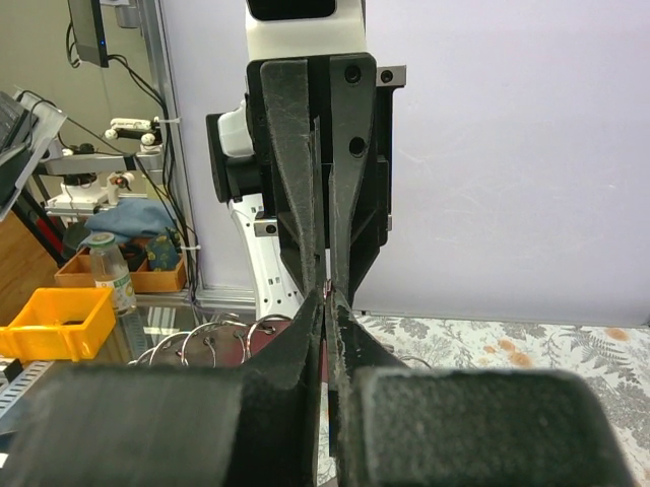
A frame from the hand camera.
Input: Distance from camera to the spot at pixel (589,123): does it exceed 980 mm? Yes or no?
Output: no
Input: the depth at the spot at pixel (180,262)?
Output: 885 mm
Input: Compute the depth of the spot at pixel (592,184) in camera coordinates.
Output: 742 mm
Input: So how far away from us is the spot at pixel (376,419) in this picture?
Output: 32 mm
